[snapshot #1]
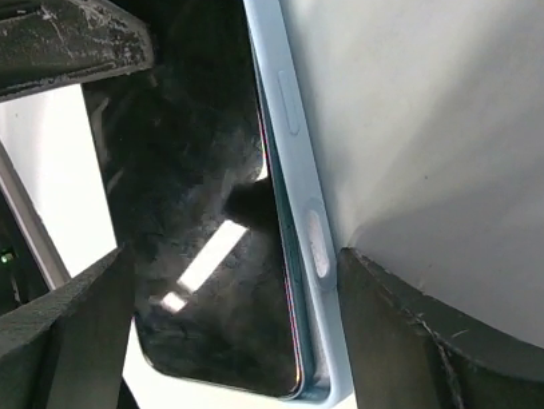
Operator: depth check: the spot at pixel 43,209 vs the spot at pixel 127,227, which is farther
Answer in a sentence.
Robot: It would be the spot at pixel 43,209.
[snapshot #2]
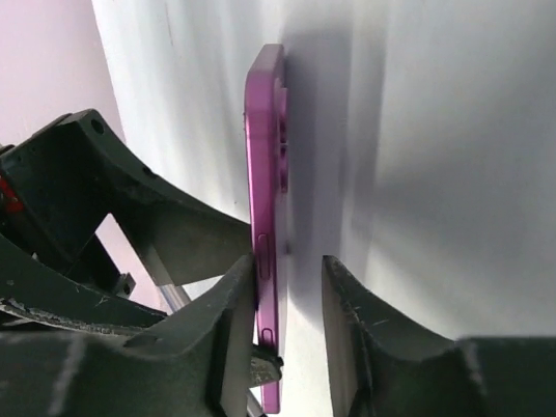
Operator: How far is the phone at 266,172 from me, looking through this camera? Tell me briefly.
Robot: Looks like 4.6 inches.
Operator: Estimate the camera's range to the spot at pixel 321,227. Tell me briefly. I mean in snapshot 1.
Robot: 5.9 inches from the camera.
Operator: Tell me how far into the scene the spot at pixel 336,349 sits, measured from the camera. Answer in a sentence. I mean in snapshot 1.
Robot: I'd estimate 6.0 inches.
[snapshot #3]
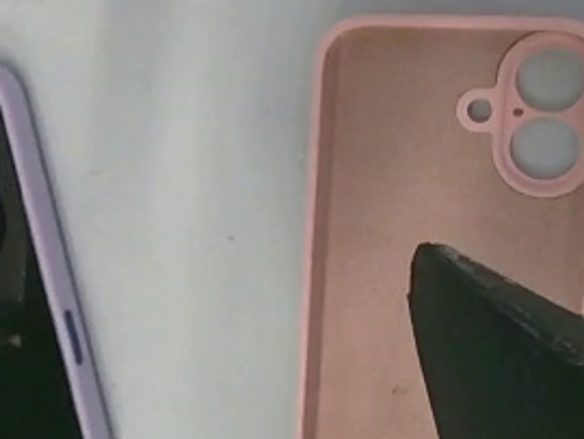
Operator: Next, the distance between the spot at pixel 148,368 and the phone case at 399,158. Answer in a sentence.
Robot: That's roughly 4.3 inches.
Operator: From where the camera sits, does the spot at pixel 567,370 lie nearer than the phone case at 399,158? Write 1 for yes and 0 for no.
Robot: 1
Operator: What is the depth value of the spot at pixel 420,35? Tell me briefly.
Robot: About 9.1 inches.
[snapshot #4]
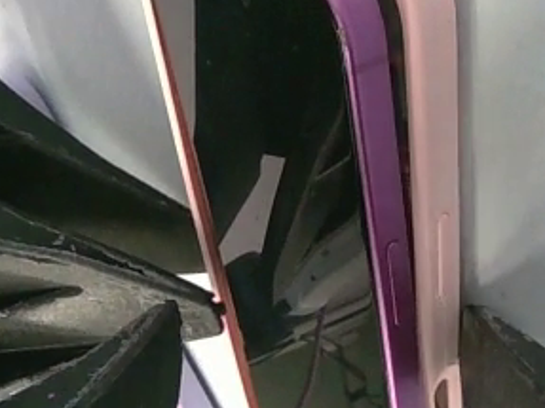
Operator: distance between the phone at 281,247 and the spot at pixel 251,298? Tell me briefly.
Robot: Around 0.9 inches, point to point.
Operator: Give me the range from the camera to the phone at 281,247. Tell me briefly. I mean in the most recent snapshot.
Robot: 6.0 inches.
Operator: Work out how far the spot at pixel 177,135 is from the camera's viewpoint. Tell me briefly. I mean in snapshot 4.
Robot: Maybe 6.9 inches.
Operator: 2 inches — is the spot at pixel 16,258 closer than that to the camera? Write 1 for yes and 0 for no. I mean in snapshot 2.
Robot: 0
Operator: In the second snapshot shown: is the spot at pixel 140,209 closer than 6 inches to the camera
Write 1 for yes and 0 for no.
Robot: 0
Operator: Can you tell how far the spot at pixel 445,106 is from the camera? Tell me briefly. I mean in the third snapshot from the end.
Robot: Roughly 4.3 inches.
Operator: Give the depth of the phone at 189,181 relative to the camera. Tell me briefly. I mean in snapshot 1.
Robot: 6.6 inches from the camera.
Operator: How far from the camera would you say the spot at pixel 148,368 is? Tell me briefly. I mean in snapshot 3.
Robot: Around 11.1 inches.
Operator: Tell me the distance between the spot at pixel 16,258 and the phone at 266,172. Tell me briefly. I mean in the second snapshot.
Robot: Around 3.3 inches, point to point.
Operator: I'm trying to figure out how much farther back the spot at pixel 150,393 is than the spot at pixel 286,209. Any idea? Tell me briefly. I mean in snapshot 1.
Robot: About 5.7 inches further away.
